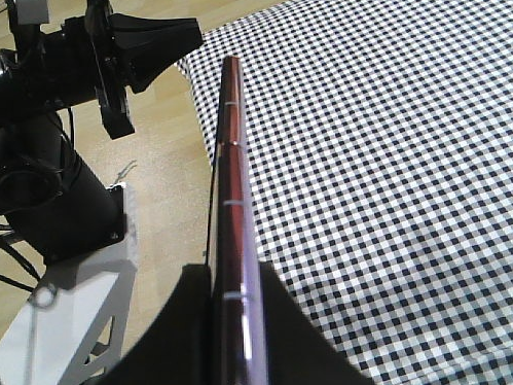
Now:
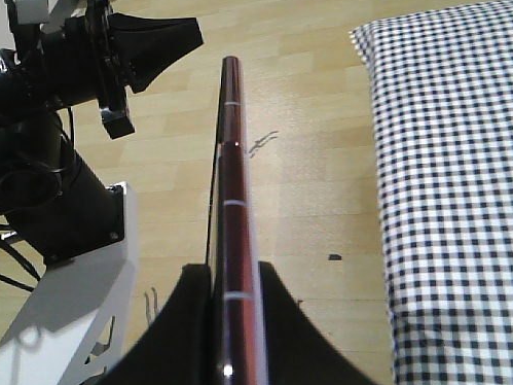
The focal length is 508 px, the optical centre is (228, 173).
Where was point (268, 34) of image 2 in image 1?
hidden
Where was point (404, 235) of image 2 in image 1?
hidden
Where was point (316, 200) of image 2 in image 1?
[184, 204]
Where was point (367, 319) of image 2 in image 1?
hidden
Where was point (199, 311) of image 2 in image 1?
on the gripper
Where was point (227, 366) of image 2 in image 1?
moved
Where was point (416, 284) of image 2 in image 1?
hidden
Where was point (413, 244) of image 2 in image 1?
hidden
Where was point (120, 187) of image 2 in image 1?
moved
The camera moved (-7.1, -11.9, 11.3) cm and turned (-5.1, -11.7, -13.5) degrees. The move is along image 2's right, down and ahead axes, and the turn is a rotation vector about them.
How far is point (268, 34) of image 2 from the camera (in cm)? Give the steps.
Match in image 1: hidden, so can't triangulate
Depth ≈ 208.9 cm
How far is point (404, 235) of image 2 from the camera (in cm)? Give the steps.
Match in image 1: hidden, so can't triangulate
Depth ≈ 76.2 cm
